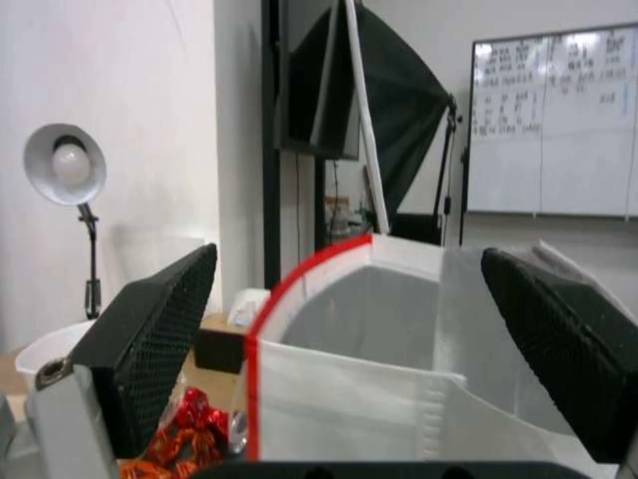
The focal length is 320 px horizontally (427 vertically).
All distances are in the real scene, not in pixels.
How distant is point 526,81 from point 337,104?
158.7 cm

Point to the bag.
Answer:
(372, 372)

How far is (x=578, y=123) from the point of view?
1.999 m

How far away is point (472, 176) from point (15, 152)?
232.8 centimetres

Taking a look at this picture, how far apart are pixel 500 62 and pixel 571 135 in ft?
1.829

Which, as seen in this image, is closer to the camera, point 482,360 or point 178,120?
point 482,360

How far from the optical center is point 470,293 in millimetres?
332

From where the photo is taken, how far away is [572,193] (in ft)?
6.766

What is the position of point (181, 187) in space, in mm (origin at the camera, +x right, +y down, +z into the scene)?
(-355, -102, 820)

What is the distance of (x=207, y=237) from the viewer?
2.694 feet

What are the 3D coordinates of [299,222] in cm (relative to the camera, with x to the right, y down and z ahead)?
(-8.3, -5.4, 123.9)

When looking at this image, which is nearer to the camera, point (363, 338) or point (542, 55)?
point (363, 338)

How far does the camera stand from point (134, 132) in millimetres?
841

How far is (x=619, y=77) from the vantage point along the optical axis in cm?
192.7

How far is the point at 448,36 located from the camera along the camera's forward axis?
7.695 ft

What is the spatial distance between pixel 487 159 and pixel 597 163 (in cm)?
62.9

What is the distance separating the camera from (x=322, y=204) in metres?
1.402

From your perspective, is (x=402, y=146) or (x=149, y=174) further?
(x=402, y=146)
